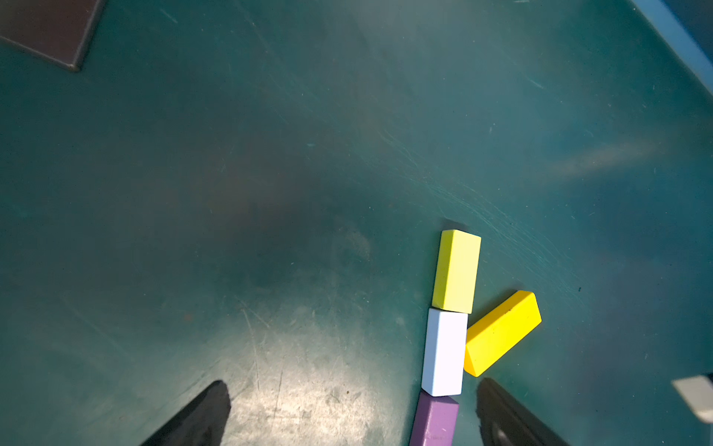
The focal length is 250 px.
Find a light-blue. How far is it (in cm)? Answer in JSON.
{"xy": [444, 352], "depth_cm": 19.0}
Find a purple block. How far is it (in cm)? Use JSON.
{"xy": [433, 420], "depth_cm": 18.6}
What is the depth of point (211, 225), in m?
0.15
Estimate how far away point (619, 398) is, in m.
0.30
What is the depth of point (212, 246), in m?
0.15
